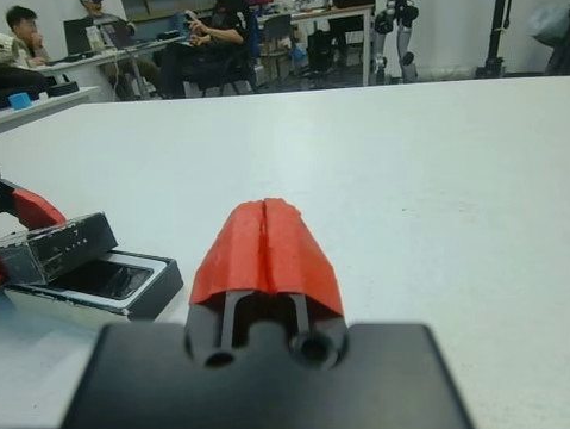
1. Where along the depth axis is the surface at [405, 110], counting from the camera in cm? Round it.
52 cm
2. As seen in the photo, which lies farther from the camera: the surface at [374, 117] or the surface at [562, 359]?
the surface at [374, 117]
3. does the surface at [338, 153] sit closer to the lens than the surface at [162, 287] does
(Y/N)
N
4. Of the surface at [250, 57] and the surface at [196, 105], which sits deeper in the scene?
the surface at [250, 57]
5. dist the surface at [250, 57] to the surface at [196, 105] in cm? Round it.
214 cm
